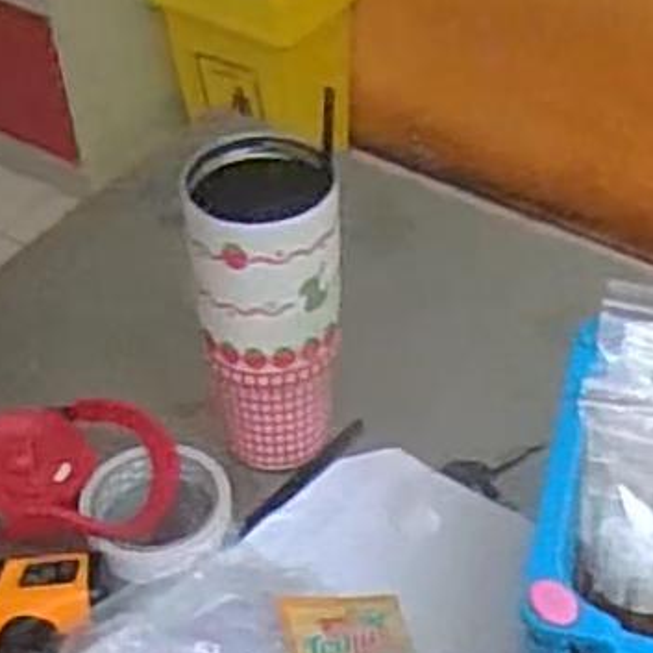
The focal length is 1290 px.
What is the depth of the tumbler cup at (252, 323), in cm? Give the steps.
Opposite edges: (260, 132), (260, 470)
Physical size ≈ 21.2 cm
Apparent size = 470 − 132 = 338 px
Distance = focal length × physical size / apparent size = 1290 × 21.2 / 338 = 80.9 cm
